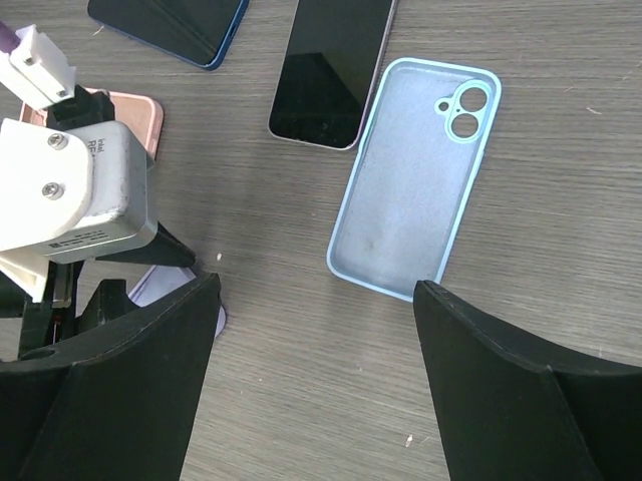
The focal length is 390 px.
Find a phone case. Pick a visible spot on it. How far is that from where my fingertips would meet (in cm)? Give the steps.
Where the fingertips would meet: pixel (315, 287), depth ≈ 14.9 cm
Phone case: pixel (415, 169), depth ≈ 25.5 cm
Forward = object depth − fingertip depth = 25.5 − 14.9 = 10.6 cm
Right of the fingertips ≈ 6.3 cm
Down from the fingertips ≈ -6.4 cm
Total distance = √(forward² + right² + down²) = √(10.6² + 6.3² + (-6.4)²) = 13.9 cm
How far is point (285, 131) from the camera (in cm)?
28.1
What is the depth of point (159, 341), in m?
0.096
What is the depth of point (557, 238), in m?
0.233
